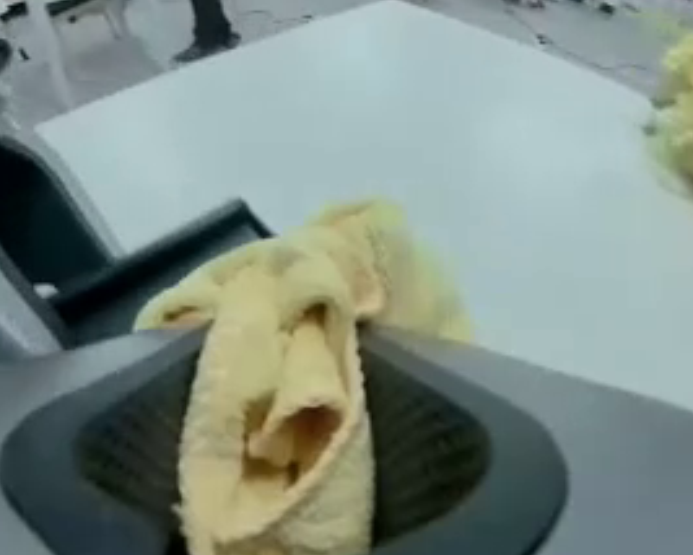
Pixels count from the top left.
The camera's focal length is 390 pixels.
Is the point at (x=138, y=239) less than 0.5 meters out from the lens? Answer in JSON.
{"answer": true}
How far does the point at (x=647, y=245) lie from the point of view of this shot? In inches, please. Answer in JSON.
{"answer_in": 10.5}
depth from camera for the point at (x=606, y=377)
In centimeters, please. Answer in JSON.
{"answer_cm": 21.4}
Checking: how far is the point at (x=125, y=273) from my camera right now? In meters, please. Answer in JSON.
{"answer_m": 0.126}
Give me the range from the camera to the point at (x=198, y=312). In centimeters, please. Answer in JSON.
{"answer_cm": 10.5}
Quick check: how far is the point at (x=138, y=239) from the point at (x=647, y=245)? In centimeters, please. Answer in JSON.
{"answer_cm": 36.2}
